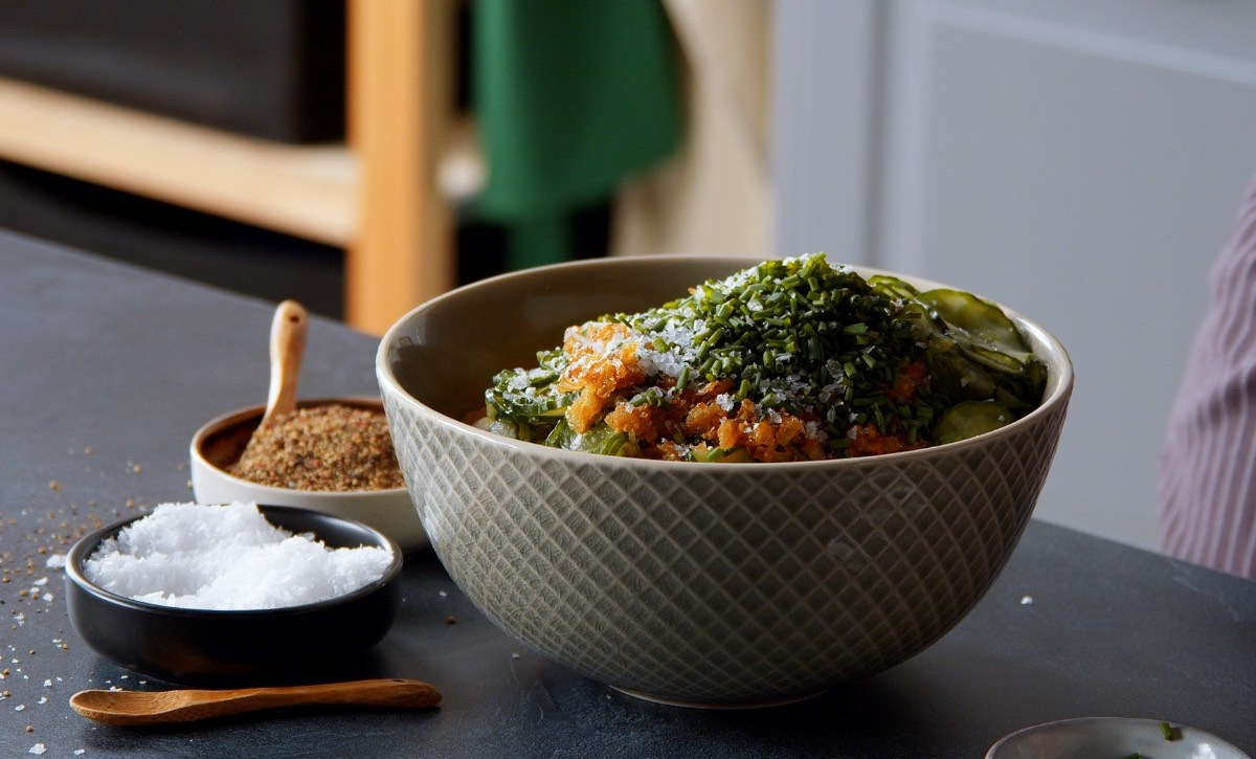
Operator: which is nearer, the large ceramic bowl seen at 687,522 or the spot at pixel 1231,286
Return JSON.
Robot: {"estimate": "large ceramic bowl seen at 687,522"}
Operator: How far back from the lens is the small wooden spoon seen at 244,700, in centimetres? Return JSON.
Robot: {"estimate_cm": 65.9}
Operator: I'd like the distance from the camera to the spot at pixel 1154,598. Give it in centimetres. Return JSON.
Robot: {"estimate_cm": 74.4}
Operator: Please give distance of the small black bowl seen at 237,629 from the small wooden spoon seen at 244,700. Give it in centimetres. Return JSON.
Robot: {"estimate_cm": 2.1}
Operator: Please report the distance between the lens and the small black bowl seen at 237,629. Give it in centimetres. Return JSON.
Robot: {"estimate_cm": 65.6}
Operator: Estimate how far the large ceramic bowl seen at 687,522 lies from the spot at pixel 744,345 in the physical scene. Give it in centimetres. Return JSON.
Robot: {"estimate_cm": 7.3}
